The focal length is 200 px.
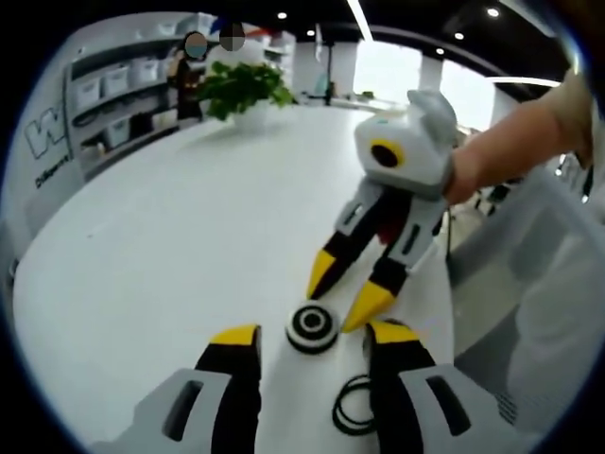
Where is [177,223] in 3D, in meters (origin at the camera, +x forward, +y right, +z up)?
(0.259, -0.202, 0.013)

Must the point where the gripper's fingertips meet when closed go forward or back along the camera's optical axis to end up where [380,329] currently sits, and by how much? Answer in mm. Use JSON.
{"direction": "back", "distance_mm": 23}

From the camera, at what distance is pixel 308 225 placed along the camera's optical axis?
0.874 ft

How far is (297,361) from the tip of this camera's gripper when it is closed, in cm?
5.3

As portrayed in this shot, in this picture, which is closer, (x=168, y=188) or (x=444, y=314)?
(x=444, y=314)

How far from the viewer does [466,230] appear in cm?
140.3

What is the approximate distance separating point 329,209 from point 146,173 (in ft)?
1.741

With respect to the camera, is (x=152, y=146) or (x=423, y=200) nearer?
(x=423, y=200)

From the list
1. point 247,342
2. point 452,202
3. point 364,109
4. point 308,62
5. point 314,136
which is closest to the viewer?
point 247,342

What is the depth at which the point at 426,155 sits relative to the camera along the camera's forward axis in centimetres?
11.4

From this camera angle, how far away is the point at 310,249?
235 mm

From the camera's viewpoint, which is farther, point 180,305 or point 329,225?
point 329,225

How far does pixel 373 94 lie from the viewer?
3114mm

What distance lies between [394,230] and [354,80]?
5.071 meters

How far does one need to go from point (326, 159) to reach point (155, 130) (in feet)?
7.105

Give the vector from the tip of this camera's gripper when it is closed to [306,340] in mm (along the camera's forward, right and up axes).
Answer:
(20, -6, -22)

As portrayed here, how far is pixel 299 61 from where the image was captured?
11.112 ft

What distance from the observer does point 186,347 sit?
133mm

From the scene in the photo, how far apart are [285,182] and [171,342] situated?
0.310 meters

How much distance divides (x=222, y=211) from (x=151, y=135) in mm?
2153

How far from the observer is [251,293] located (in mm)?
185

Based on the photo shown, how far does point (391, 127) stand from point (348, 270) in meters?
0.149

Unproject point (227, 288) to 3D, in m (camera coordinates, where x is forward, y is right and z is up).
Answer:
(0.186, -0.083, -0.057)

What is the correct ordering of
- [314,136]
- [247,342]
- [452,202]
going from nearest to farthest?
[247,342] < [452,202] < [314,136]

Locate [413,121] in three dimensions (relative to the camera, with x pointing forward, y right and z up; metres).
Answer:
(0.108, 0.071, 0.075)

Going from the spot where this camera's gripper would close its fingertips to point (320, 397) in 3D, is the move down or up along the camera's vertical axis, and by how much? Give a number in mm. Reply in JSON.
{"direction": "down", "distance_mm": 67}

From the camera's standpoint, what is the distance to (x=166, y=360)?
0.118 metres
